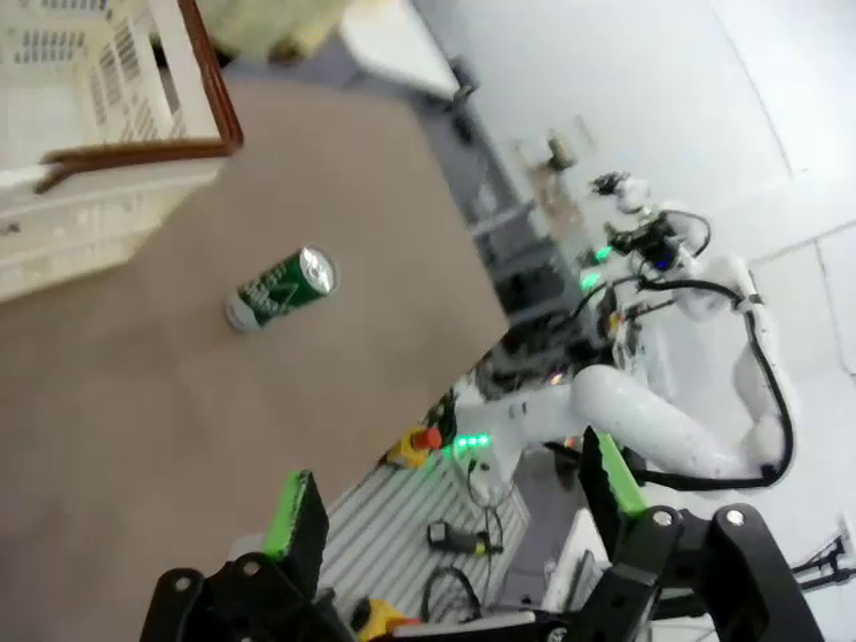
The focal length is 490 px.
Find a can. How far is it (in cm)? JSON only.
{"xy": [301, 280], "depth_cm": 44.3}
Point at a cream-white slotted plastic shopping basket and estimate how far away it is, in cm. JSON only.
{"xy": [111, 134], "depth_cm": 37.7}
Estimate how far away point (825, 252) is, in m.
2.96
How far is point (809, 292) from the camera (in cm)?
311.4
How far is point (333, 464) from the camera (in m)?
0.57
